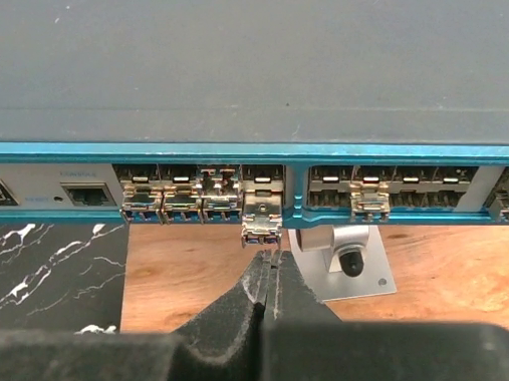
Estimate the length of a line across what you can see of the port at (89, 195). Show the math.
True size ≈ 1.5 cm
Opposite edges: (67, 195), (109, 195)
Size in the image = 109 - 67 = 42 px
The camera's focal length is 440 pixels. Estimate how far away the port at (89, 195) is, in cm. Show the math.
Distance = focal length * true size / size in the image = 440 * 1.5 / 42 = 15.7 cm
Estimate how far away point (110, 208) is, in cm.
16.4
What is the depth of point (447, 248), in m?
0.476
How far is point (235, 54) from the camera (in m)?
0.165
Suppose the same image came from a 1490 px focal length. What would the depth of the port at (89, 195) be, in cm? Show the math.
Distance = focal length * true size / size in the image = 1490 * 1.5 / 42 = 53.2 cm
